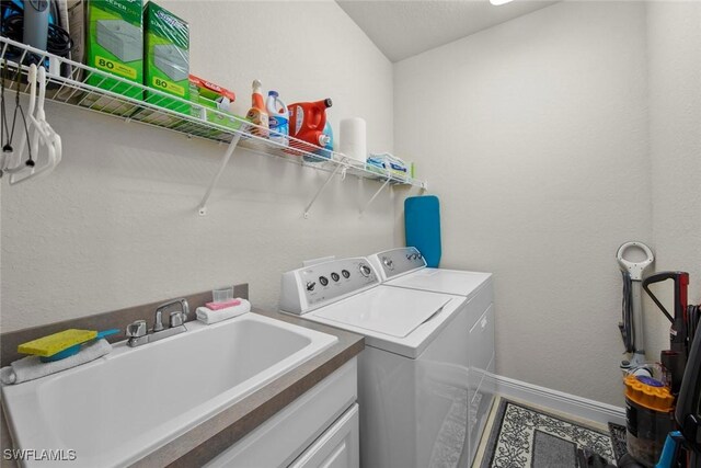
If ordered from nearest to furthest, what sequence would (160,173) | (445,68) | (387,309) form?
(160,173)
(387,309)
(445,68)

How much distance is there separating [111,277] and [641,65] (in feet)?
10.1

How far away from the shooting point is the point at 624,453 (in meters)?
1.60

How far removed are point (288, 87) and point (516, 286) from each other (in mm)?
2200

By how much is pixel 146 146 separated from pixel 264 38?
91cm

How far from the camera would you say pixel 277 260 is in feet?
4.99

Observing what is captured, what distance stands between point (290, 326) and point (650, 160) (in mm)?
2392

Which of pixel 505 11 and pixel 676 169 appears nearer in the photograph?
pixel 676 169

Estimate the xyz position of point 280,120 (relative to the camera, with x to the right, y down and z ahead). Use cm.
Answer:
(-32, -53, 126)

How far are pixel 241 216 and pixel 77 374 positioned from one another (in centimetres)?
80

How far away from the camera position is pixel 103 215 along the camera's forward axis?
93 centimetres

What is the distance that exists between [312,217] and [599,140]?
204cm

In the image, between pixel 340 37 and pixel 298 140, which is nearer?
pixel 298 140

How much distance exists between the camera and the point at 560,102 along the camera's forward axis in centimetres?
200

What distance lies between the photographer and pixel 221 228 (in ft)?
4.16

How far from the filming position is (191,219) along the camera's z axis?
1.16 meters

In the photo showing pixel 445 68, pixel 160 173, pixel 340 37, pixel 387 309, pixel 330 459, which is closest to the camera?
pixel 330 459

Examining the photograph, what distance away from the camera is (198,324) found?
1.08m

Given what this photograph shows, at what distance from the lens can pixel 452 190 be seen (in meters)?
2.42

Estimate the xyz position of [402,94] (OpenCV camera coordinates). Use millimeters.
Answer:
(516, -1379, 2693)

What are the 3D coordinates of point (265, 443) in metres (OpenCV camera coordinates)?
(-0.20, 0.50, 0.65)

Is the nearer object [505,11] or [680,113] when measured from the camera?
[680,113]

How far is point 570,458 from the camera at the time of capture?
5.30 ft
